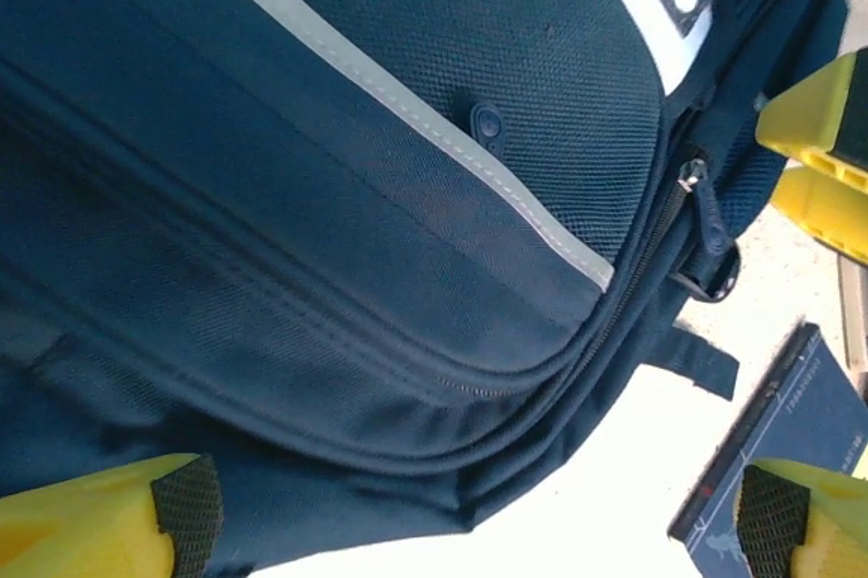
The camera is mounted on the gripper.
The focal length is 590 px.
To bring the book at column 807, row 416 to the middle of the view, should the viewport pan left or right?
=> right
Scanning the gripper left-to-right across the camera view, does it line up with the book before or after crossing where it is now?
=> after
